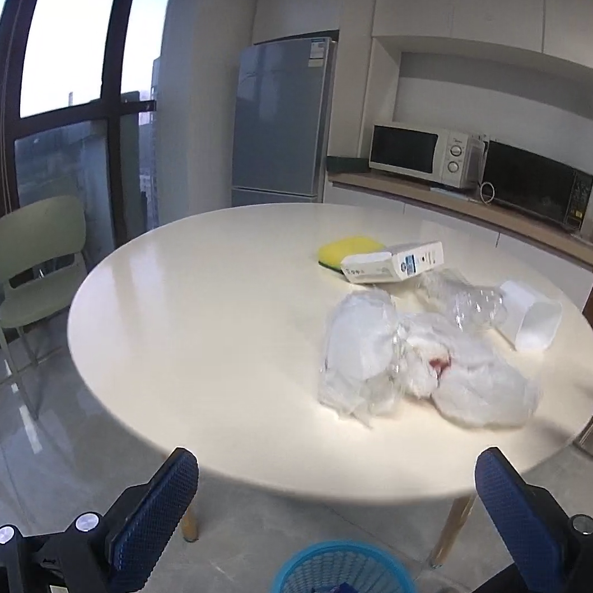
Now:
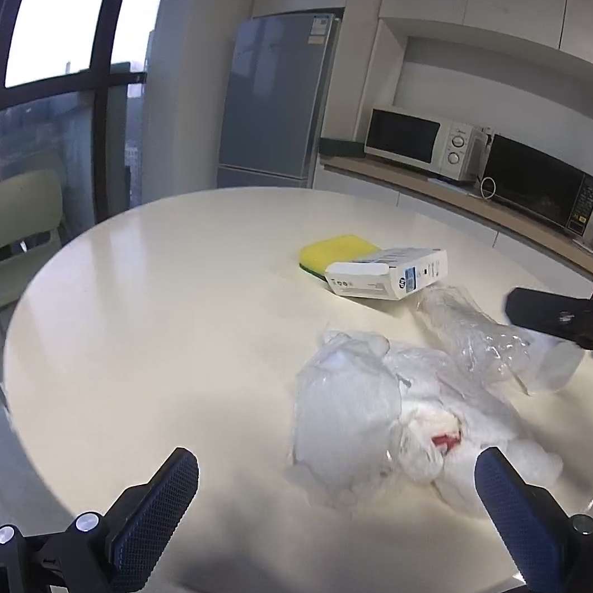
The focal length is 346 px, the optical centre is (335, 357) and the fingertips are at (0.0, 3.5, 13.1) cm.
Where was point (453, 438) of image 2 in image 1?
[444, 361]
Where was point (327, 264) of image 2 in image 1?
[342, 257]
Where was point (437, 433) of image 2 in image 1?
[431, 357]
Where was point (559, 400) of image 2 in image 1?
[547, 361]
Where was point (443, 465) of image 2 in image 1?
[438, 382]
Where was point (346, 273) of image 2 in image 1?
[357, 262]
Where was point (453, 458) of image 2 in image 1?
[446, 376]
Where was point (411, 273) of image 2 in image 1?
[411, 259]
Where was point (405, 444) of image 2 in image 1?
[405, 365]
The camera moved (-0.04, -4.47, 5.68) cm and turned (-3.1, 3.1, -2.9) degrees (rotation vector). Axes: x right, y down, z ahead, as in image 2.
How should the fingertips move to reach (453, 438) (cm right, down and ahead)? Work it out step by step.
Same point in image 1: (444, 361)
Lens distortion: small
With the camera's turn undone = (444, 361) rotated by (3.1, -3.1, 2.9) degrees = (424, 347)
Parallax in y = 347 − 438 = -91 px
Pixels from centre = 347 − 357 = -10 px
Depth = (focal length × move down − pixels from centre × move ahead) / parallax = (346 × (-4.47) − (-10) × 5.68) / (-91) = (-1546.62 − (-56.8)) / (-91) = -1489.82 / (-91) = 16.4 cm
Right of the camera ≈ 6.0 cm
Down from the camera ≈ 4.1 cm
From the fingertips = (right, down, depth) − fingertips = (6.0, 4.1, 16.4) − (0.0, 3.5, 13.1) = (6.0, 0.6, 3.3) cm
If I closed now, would that point be between the fingertips? no
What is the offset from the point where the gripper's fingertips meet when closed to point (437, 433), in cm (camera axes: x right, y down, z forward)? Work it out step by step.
Same point in image 1: (431, 357)
Lens distortion: small
With the camera's turn undone = (431, 357) rotated by (3.1, -3.1, 2.9) degrees = (412, 343)
Parallax in y = 343 − 433 = -90 px
Pixels from centre = 343 − 357 = -14 px
Depth = (focal length × move down − pixels from centre × move ahead) / parallax = (346 × (-4.47) − (-14) × 5.68) / (-90) = (-1546.62 − (-79.52)) / (-90) = -1467.1 / (-90) = 16.3 cm
Right of the camera ≈ 5.0 cm
Down from the camera ≈ 3.8 cm
From the fingertips = (right, down, depth) − fingertips = (5.0, 3.8, 16.3) − (0.0, 3.5, 13.1) = (5.0, 0.3, 3.2) cm
If I closed now, would that point be between the fingertips? no
